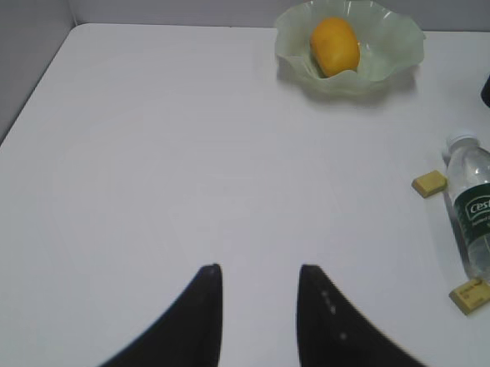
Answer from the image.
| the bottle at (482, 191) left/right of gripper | right |
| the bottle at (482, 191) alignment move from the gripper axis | 21.2 cm to the right, 7.1 cm down |
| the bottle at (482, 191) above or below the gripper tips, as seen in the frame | above |
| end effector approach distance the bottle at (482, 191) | 25.8 cm |
